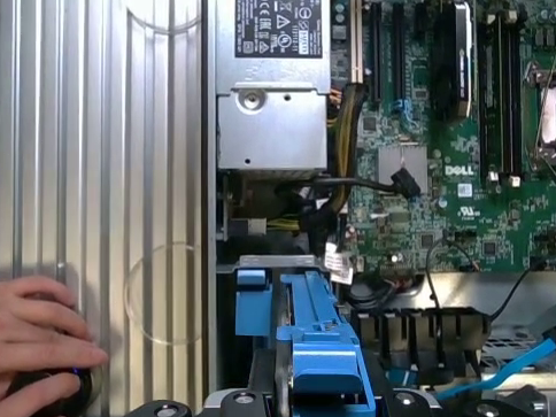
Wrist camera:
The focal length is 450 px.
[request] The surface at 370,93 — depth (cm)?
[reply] 40.7 cm.
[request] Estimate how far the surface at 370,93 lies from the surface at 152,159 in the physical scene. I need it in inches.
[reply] About 8.4 in, straight-line.
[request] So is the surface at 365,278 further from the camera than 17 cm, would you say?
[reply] yep
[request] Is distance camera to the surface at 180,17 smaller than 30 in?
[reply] yep
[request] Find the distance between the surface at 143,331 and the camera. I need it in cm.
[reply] The depth is 42.9 cm.
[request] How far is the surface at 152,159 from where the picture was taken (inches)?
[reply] Roughly 16.9 in.
